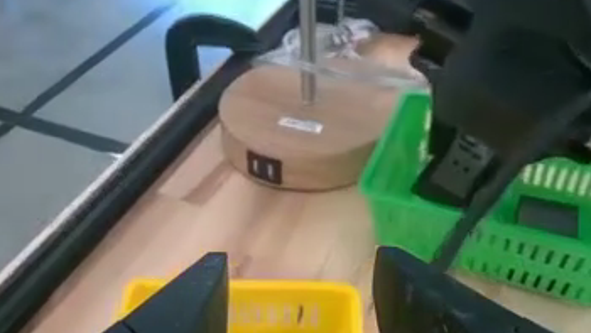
Operator: For this image, determine the depth of the yellow bin @ (292,316). Use a full sentence.
Robot: The yellow bin @ (292,316) has a depth from the camera of 26.8 centimeters.
Operator: need the TCP aimed at the yellow bin @ (292,316), camera frame up or down? Use a full sentence.
Robot: In my own camera frame, to point at the yellow bin @ (292,316) I have to go down.
